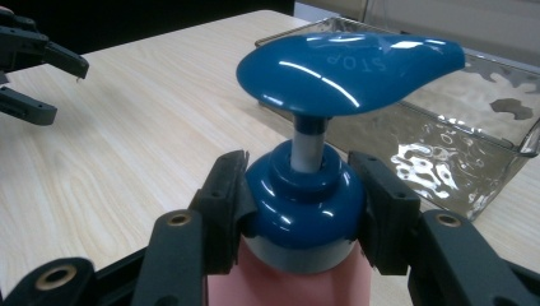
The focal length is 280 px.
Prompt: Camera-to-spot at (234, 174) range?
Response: I'd say 0.083 meters.

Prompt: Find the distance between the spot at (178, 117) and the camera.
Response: Around 0.331 meters.

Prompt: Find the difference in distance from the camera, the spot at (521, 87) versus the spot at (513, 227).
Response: Close to 0.051 meters.

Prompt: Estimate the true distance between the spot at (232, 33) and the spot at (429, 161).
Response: ~0.456 meters

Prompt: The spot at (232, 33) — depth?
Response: 0.549 meters from the camera.

